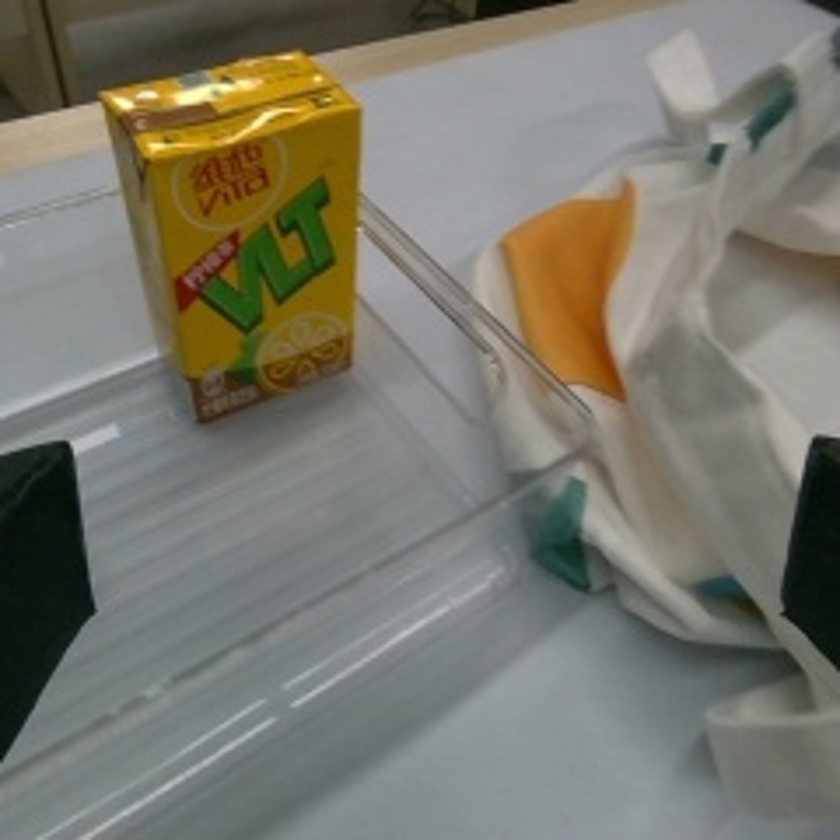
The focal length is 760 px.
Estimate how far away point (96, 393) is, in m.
0.29
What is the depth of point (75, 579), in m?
0.09
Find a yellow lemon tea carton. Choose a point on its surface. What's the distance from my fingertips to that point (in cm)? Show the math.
Where the fingertips would meet: pixel (425, 470), depth: about 11.4 cm
Yellow lemon tea carton: pixel (243, 225), depth: about 22.7 cm
Ahead = object depth - fingertip depth = 22.7 - 11.4 = 11.3 cm
Right of the fingertips: about -4.5 cm
Down from the fingertips: about -6.6 cm
Total distance = sqrt(ahead^2 + right^2 + down^2) = sqrt(11.3^2 + (-4.5)^2 + (-6.6)^2) = 13.8 cm
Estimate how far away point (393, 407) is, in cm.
29.7
